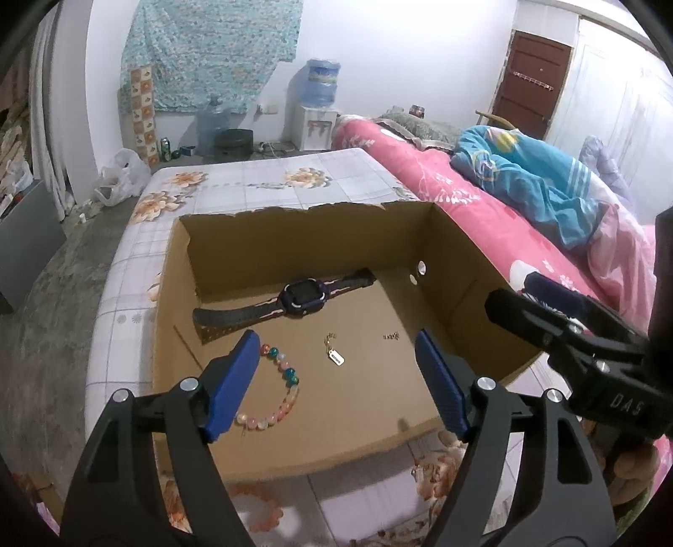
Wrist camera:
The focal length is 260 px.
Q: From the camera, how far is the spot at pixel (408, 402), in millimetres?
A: around 234 mm
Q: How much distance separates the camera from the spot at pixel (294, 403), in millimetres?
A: around 218 mm
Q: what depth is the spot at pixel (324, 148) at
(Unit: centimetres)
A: around 193.9 cm
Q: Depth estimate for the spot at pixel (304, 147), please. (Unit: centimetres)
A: around 187.5 cm
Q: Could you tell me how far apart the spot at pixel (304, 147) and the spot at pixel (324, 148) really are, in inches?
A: around 6.7 in
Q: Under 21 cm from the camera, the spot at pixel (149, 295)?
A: no
